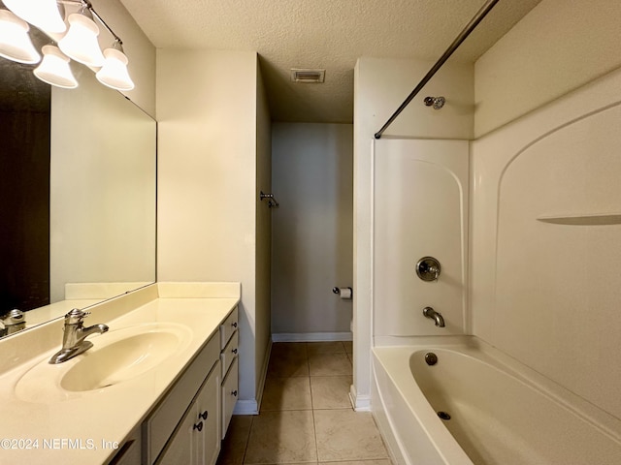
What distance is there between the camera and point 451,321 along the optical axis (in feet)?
5.10

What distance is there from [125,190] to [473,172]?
7.35ft

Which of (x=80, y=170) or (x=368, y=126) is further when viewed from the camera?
(x=368, y=126)

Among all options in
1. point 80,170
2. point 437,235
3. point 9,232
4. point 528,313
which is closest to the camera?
point 9,232

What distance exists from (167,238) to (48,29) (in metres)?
1.02

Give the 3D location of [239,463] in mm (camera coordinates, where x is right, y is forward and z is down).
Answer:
(-380, 1175, 1234)

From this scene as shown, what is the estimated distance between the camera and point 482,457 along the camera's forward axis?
1114mm

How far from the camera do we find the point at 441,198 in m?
1.57

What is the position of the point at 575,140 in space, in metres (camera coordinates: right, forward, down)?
(1.23, 1.02, -0.42)

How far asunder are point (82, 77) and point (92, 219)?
2.10ft

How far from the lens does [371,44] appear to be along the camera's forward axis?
4.68 feet

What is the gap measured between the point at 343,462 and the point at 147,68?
2587 mm

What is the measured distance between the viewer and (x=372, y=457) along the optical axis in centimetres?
121

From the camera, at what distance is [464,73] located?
1550 mm

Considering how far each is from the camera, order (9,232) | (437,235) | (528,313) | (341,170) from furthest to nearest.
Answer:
(341,170) > (437,235) > (528,313) > (9,232)

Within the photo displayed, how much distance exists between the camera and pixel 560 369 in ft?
3.50

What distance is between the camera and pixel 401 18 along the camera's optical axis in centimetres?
126

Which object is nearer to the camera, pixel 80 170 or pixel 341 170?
pixel 80 170

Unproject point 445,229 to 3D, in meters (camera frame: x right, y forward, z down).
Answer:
(0.96, 1.57, -0.02)

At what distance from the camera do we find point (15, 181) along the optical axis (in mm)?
747

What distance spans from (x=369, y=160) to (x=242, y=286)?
1231mm

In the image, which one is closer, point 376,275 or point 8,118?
point 8,118

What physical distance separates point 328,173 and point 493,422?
2.33 m
